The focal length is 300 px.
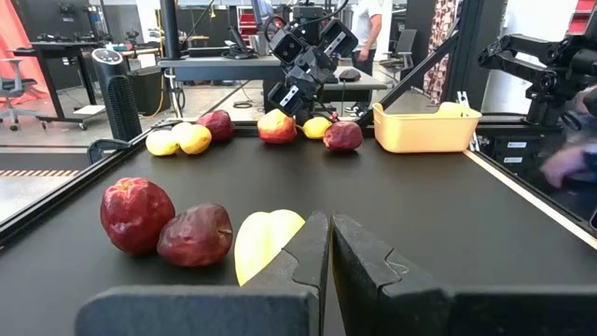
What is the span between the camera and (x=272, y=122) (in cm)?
65.6

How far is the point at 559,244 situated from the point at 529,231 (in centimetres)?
3.2

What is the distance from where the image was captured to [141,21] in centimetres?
462.9

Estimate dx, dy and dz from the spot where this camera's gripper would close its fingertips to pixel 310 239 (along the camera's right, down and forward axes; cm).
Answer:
(-0.8, -0.1, -2.9)

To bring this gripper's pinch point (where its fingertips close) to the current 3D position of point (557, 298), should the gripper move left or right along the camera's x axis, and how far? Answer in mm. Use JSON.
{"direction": "right", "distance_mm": 19}

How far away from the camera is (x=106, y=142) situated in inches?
23.91

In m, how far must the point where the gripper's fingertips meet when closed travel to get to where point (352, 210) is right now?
0.334

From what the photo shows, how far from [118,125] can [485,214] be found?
5.284ft

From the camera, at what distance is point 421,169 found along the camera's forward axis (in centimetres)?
56.1

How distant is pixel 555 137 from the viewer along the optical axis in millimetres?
747

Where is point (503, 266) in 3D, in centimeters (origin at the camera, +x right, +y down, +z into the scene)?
(22.4, 10.6, 33.1)

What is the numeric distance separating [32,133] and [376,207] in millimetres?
4508

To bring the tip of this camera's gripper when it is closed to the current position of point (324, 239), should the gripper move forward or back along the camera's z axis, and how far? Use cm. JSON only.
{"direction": "back", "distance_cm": 2.9}

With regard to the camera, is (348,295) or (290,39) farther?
(290,39)

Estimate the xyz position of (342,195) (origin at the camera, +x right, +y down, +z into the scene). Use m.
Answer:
(0.066, 0.038, 0.475)

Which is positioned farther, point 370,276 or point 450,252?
point 450,252

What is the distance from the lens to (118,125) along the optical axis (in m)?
1.490

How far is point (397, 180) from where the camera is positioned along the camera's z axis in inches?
20.54

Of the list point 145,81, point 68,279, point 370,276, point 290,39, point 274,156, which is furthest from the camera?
point 145,81

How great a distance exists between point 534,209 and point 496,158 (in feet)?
1.254

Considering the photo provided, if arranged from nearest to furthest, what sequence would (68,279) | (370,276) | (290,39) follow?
(370,276) < (68,279) < (290,39)

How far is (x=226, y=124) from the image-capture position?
2.280 ft

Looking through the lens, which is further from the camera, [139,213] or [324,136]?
[324,136]

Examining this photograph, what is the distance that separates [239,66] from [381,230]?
2.730 feet

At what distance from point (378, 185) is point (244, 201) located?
220 millimetres

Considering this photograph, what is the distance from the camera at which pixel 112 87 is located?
1.412 m

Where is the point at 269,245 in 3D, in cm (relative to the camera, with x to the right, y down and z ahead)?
(-2.8, 6.5, 26.1)
